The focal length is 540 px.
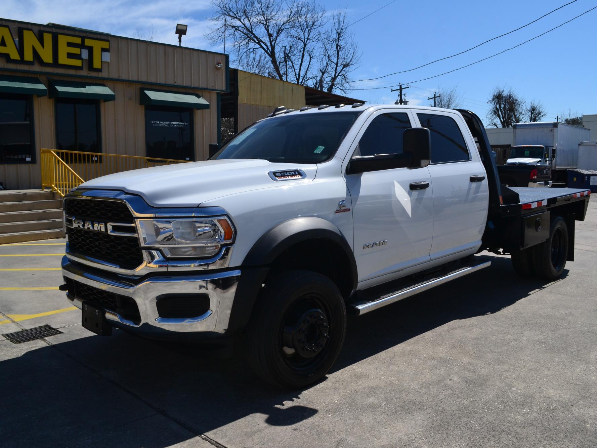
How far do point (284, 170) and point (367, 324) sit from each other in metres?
2.17

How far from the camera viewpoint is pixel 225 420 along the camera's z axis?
3.33 metres

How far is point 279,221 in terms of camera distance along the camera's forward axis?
354cm

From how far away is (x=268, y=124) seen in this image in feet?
16.7

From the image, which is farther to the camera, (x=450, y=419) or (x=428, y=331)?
(x=428, y=331)

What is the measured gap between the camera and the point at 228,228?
3.26 m

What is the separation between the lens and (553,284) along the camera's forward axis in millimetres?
6976

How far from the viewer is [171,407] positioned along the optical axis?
11.5 ft

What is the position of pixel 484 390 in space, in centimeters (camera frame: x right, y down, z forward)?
(127, 114, 369)

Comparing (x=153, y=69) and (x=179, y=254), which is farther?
(x=153, y=69)

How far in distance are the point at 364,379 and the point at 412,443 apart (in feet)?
3.08

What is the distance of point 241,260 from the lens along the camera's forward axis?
3.30 metres

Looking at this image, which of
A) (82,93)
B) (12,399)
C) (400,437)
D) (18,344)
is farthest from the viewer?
(82,93)

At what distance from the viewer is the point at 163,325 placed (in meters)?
3.22

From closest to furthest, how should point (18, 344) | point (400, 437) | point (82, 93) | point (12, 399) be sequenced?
point (400, 437)
point (12, 399)
point (18, 344)
point (82, 93)

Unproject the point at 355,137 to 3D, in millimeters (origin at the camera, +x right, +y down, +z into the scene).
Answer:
(457, -694, 4320)

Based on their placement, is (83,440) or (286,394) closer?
(83,440)

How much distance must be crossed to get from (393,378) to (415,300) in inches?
95.1

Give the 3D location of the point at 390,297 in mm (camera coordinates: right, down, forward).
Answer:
(749, 594, 4376)

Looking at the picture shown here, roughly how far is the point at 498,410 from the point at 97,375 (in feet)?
9.27

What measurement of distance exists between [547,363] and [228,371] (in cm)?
246

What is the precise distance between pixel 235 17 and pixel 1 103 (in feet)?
109

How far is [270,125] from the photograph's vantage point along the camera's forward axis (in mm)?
5050
